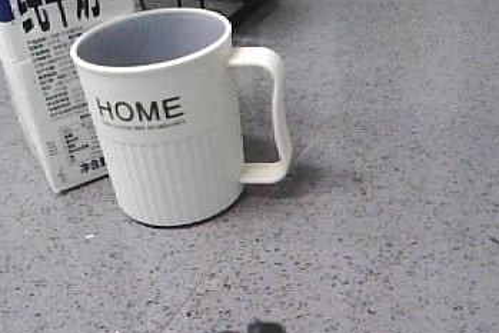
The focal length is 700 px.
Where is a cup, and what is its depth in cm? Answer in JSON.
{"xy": [165, 119], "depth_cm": 33.6}
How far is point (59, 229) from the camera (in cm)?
39.1
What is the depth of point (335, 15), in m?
0.61
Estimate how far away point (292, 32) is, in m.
0.59
